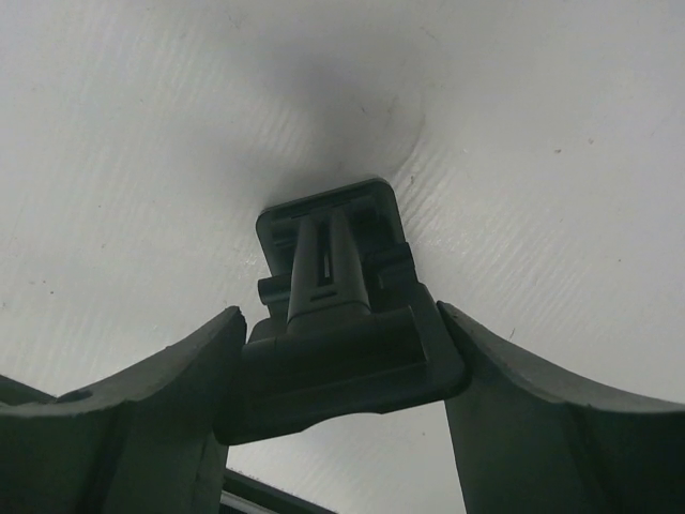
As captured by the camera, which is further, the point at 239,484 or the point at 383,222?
the point at 239,484

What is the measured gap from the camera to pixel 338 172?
8.05 inches

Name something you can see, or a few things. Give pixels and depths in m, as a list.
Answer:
- black phone stand [321,278]: 0.142 m

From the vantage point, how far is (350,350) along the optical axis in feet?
0.362

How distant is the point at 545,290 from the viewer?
0.230 meters

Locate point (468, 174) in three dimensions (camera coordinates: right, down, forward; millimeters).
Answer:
(62, -44, 207)

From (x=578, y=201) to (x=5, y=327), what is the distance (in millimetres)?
311

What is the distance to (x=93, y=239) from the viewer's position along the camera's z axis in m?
0.210

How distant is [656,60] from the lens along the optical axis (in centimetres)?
19.4

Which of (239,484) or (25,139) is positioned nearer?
(25,139)

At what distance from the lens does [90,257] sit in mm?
213

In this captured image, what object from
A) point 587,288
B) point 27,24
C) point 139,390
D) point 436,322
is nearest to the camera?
point 139,390

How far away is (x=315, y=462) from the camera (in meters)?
0.264

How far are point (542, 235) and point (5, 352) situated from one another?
29.9 centimetres

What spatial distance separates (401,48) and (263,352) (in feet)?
0.493

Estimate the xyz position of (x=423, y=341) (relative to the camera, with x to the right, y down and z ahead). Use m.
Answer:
(0.022, 0.022, 0.117)

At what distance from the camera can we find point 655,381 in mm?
254

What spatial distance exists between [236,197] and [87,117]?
0.075 meters
